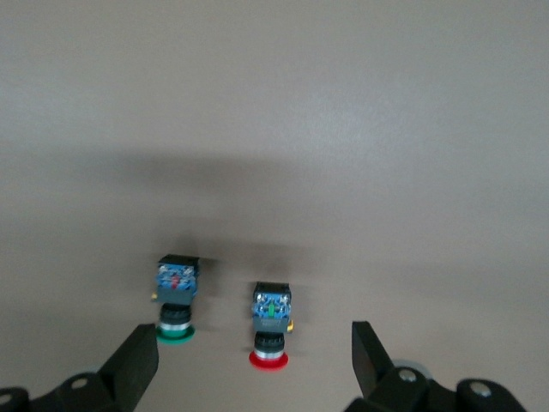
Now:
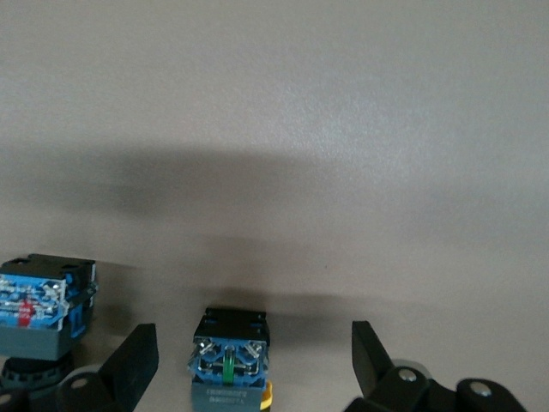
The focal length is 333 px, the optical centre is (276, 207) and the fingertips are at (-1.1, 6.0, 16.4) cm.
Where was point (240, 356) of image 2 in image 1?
[277, 303]
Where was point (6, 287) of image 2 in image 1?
[166, 269]
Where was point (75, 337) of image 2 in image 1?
[193, 295]
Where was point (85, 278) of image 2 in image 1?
[196, 266]
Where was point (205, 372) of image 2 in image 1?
[260, 311]
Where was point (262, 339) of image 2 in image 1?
[288, 294]
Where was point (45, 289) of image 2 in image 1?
[184, 271]
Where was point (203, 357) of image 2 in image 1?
[259, 303]
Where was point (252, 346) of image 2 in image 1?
[283, 297]
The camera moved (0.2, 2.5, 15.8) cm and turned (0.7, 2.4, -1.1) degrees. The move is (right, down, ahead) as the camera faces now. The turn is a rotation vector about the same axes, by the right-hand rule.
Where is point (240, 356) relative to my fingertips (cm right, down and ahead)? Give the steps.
In image 1: (277, 303)
Lens distortion: small
Without the rotation = (277, 303) rotated by (-0.7, -2.4, 1.1) degrees = (261, 307)
Parallax in y = 307 - 356 = -49 px
Pixels from centre = 307 - 207 = 100 px
Depth = (focal length * move down - pixels from centre * move ahead) / parallax = (333 * 2.5 - 100 * 15.8) / (-49) = (832.5 - 1580) / (-49) = -747.5 / (-49) = 15.3 cm
Right of the camera = (x - centre x) * depth / focal length = (240 - 276) * 15.3 / 333 = -1.7 cm
Down from the camera = (y - centre y) * depth / focal length = (356 - 207) * 15.3 / 333 = 6.8 cm
Offset = (right, down, depth) - fingertips = (-1.7, 6.8, 15.3) - (-1.1, 6.0, 16.4) = (-0.6, 0.8, -1.1) cm
Would closing now pinch that exact spot? yes
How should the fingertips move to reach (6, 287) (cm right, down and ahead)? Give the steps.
In image 1: (166, 269)
Lens distortion: small
Without the rotation = (166, 269) rotated by (-0.7, -2.4, 1.1) degrees = (149, 272)
Parallax in x = 149 - 6 = 143 px
Pixels from centre = 149 - 276 = -127 px
Depth = (focal length * move right - pixels from centre * move ahead) / parallax = (333 * 0.2 - (-127) * 15.8) / 143 = (66.6 - (-2006.6)) / 143 = 2073.2 / 143 = 14.5 cm
Right of the camera = (x - centre x) * depth / focal length = (6 - 276) * 14.5 / 333 = -11.8 cm
Down from the camera = (y - centre y) * depth / focal length = (287 - 207) * 14.5 / 333 = 3.5 cm
Offset = (right, down, depth) - fingertips = (-11.8, 3.5, 14.5) - (-1.1, 6.0, 16.4) = (-10.7, -2.5, -1.9) cm
Would closing now pinch that exact spot? no
